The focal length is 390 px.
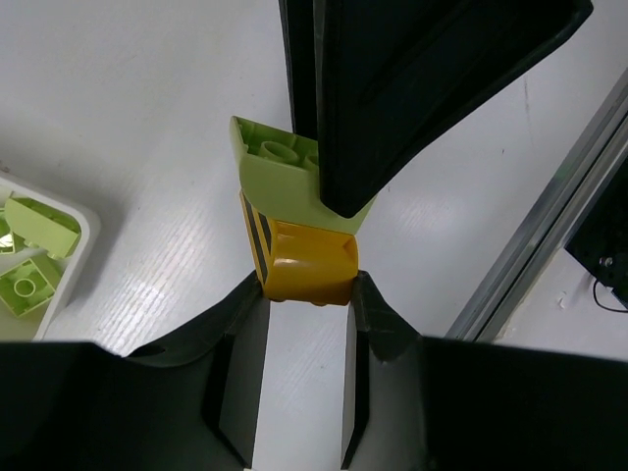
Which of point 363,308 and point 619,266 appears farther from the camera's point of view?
point 619,266

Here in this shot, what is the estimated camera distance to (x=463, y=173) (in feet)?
1.15

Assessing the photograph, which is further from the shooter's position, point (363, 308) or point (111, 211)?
point (111, 211)

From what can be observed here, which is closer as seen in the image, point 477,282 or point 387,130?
point 387,130

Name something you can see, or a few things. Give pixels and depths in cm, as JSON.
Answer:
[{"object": "yellow-orange brick", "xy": [309, 259], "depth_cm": 12.6}, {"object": "lime green brick", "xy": [280, 172], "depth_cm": 12.0}, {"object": "metal rail", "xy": [549, 236], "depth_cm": 37.6}]

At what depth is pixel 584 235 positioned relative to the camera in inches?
14.65

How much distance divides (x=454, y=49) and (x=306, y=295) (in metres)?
0.08

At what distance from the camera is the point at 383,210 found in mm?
337

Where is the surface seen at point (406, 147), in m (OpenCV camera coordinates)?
(0.027, -0.026, 0.111)

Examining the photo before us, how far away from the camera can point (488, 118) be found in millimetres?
349

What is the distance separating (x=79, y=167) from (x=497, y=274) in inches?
14.60

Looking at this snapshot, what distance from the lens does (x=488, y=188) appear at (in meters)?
0.36

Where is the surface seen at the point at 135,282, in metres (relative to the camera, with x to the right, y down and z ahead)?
(-0.139, 0.034, 0.299)

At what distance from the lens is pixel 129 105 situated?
0.934ft

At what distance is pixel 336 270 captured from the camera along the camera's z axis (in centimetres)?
13.0

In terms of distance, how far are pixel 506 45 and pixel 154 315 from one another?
11.56 inches

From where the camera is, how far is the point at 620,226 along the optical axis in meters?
0.37

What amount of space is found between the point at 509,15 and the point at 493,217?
296 millimetres
